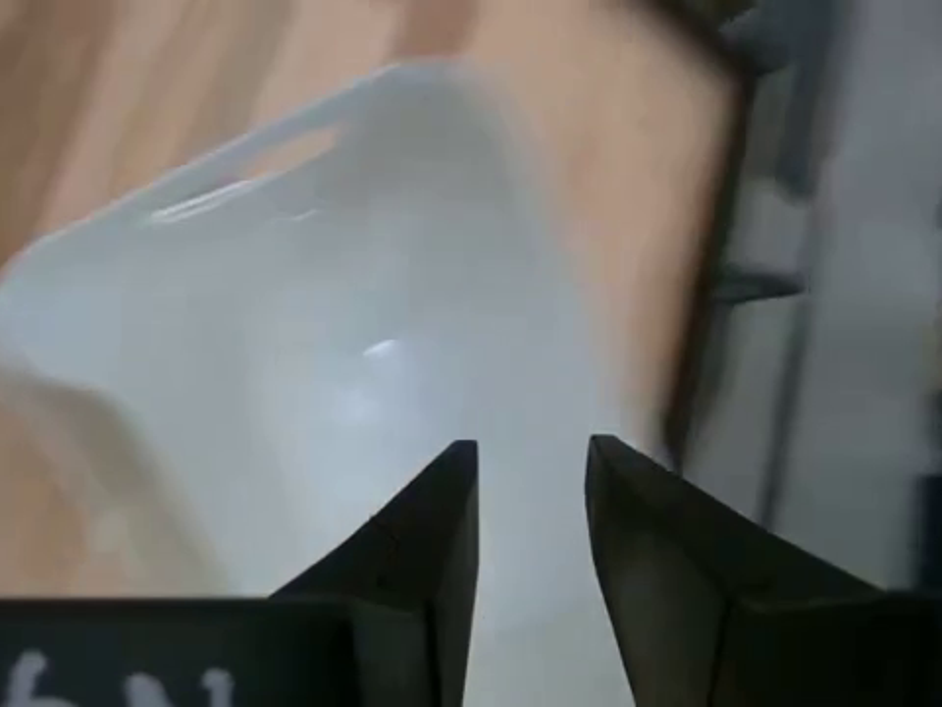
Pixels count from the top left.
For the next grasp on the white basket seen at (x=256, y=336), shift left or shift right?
left
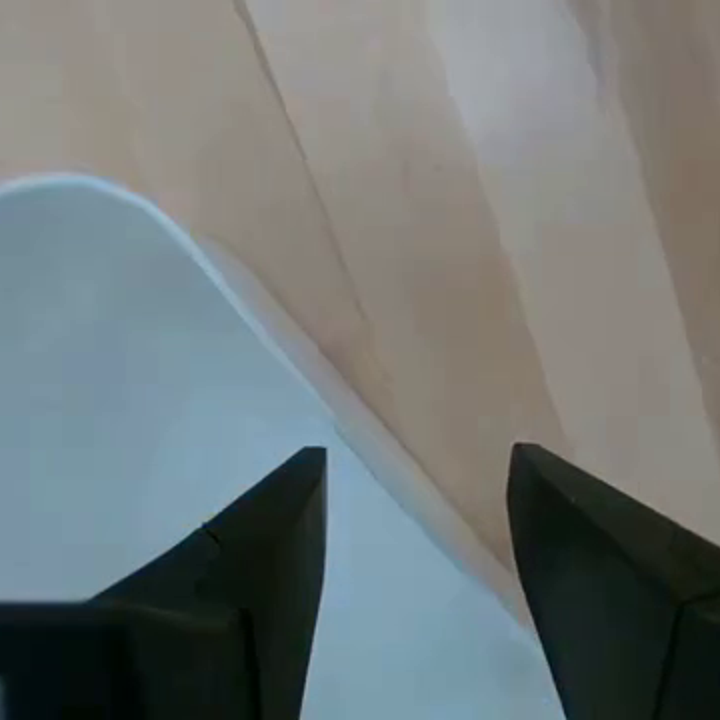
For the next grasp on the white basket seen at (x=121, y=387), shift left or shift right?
left
